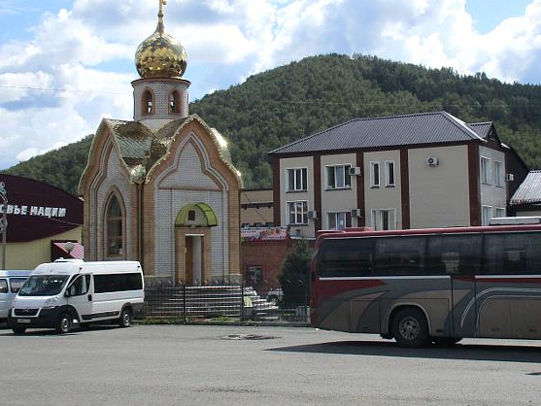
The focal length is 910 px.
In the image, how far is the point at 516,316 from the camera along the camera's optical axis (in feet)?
65.1

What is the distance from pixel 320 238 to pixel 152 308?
14405 millimetres

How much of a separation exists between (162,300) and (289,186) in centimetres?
2348

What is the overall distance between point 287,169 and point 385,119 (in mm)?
7062

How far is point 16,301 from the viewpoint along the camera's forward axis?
2892 centimetres

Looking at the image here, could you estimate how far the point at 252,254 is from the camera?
55.5m

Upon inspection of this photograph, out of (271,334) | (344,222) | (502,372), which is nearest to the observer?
(502,372)

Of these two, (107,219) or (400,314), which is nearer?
(400,314)

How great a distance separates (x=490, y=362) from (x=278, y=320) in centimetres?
1464

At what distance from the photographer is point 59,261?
97.6 feet

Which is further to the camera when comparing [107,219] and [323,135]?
[323,135]

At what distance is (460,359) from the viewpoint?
60.3ft

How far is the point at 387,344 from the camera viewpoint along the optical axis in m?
22.7

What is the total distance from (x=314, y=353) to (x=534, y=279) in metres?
5.14

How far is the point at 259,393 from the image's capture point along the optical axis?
1341cm

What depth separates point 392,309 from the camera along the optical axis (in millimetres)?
21439

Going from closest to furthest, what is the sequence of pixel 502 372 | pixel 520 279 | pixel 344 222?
1. pixel 502 372
2. pixel 520 279
3. pixel 344 222

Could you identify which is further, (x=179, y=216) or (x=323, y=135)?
(x=323, y=135)

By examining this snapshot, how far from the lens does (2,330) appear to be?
3143 centimetres

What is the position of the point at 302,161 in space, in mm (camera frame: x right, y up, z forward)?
(2047, 2634, 57779)

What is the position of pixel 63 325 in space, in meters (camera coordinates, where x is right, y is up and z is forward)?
(-6.41, -3.80, 28.57)

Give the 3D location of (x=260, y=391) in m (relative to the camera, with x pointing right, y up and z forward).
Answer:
(-0.14, -2.80, 13.63)

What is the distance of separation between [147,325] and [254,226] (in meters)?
28.9
